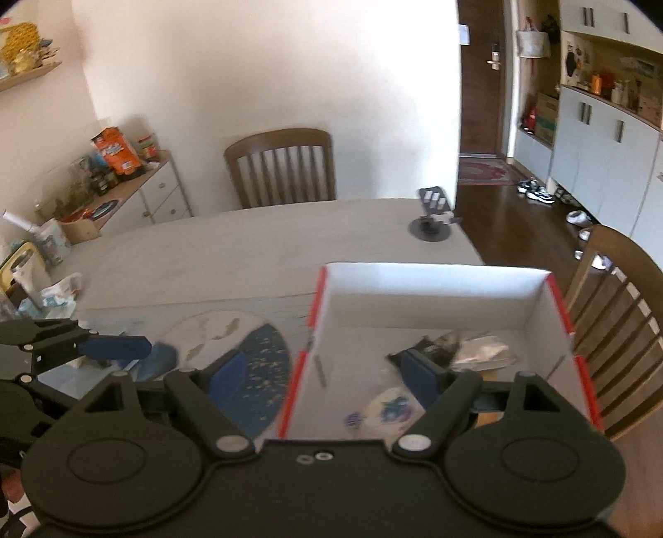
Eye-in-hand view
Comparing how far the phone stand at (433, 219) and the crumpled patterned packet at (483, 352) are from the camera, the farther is the phone stand.
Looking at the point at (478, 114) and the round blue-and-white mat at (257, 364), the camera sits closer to the round blue-and-white mat at (257, 364).
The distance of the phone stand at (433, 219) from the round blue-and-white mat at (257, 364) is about 37.2 cm.
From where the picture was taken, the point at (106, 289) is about 56.5 cm away.
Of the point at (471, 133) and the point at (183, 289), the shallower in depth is the point at (183, 289).
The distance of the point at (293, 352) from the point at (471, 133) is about 298.7 cm.
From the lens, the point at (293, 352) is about 40.3 cm away.
